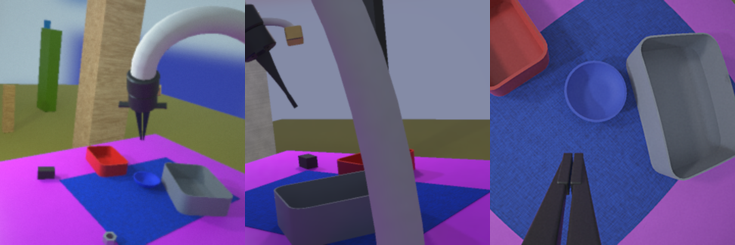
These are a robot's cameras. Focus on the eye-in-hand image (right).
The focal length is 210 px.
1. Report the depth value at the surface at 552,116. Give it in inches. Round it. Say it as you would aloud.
Eleven inches.
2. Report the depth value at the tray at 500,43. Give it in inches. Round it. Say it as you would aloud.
Ten inches.
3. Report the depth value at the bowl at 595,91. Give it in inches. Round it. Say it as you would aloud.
Eleven inches.
